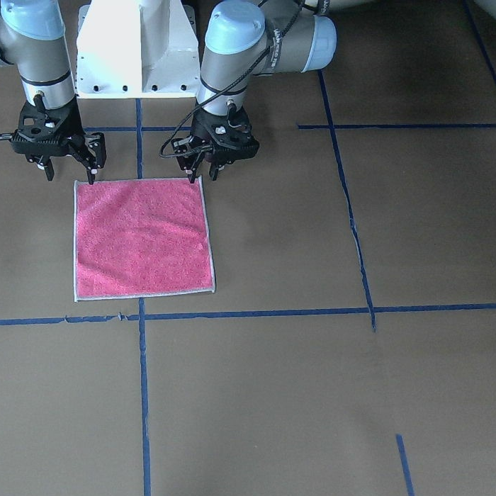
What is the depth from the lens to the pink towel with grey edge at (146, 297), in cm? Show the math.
Actual size ~ 23.5 cm
Edges: (78, 302), (213, 292)
Size in pixels = sqrt((213 - 78)**2 + (302 - 292)**2) = 135 px
Focal length ~ 490 px
Depth = focal length * actual size / size in pixels = 490 * 23.5 / 135 = 85.3 cm
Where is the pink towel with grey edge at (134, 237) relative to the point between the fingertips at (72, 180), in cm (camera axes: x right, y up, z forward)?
11.6, -10.6, -1.4
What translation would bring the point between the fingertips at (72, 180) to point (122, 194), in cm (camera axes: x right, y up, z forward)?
9.1, -2.3, 2.0
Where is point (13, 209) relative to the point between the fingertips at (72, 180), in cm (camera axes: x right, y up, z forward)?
-11.2, -5.2, 1.1
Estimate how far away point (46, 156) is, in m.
0.840
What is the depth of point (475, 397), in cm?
80.8
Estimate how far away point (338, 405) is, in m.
0.784
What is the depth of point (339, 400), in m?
0.788
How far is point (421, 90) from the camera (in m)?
1.070
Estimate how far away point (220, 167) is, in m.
0.941
